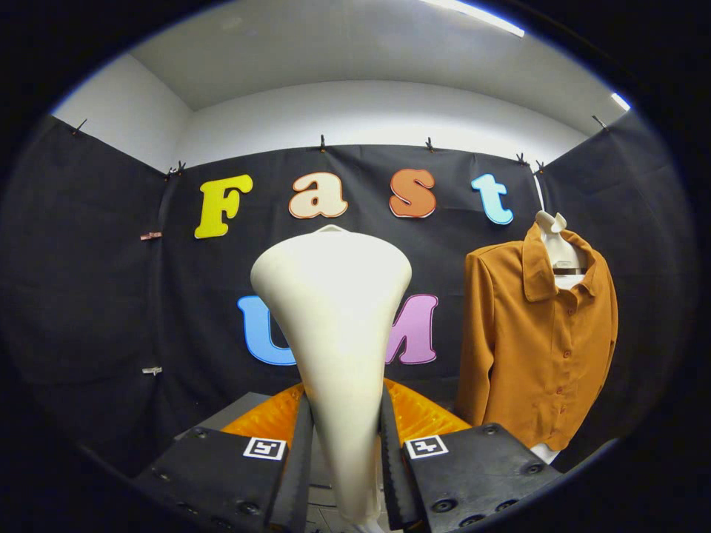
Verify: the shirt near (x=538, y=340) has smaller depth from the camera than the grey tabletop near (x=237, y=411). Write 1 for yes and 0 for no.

1

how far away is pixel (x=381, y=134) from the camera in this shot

roughly 106.9 cm

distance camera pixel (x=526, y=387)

roughly 30.7 cm

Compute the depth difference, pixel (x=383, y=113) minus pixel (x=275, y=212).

roughly 15.5 cm

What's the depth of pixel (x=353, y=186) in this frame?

roughly 99.4 cm

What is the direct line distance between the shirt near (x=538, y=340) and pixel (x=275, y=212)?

roughly 100.0 cm

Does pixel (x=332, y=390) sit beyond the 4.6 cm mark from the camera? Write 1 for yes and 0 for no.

1

